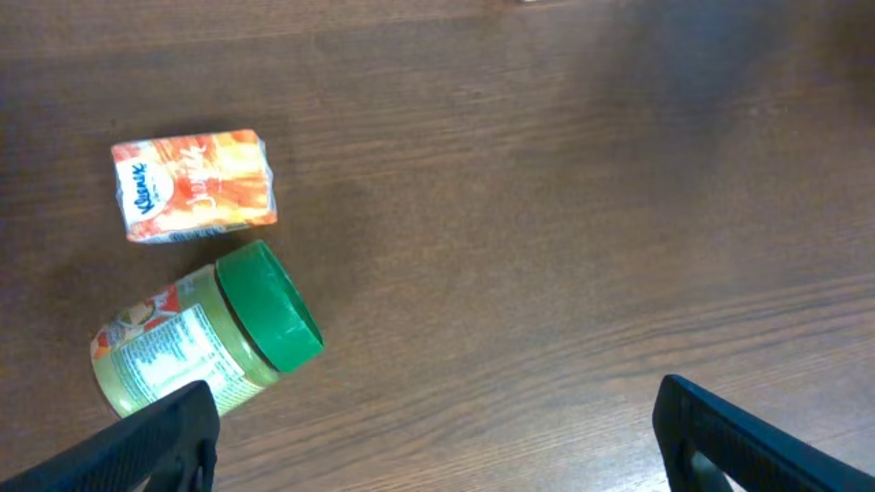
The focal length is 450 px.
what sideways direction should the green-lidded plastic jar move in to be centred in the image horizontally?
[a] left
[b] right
b
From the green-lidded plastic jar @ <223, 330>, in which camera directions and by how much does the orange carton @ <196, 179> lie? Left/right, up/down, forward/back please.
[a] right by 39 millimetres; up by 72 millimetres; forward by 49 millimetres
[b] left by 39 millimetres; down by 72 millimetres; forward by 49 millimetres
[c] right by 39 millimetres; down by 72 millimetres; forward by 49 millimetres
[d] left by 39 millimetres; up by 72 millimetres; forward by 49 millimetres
d
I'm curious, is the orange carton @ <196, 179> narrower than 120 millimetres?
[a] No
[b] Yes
b
